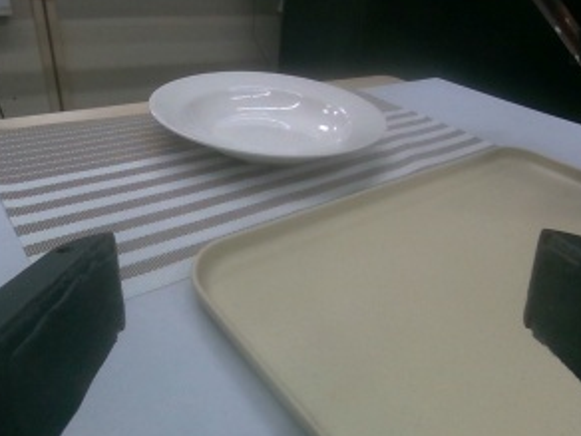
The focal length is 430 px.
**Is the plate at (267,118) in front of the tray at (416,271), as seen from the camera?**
No

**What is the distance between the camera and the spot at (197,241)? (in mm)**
269 mm

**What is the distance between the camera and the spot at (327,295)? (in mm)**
238 mm

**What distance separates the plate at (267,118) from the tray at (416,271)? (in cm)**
25 cm

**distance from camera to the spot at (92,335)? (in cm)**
8 cm

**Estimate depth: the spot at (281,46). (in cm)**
168 cm

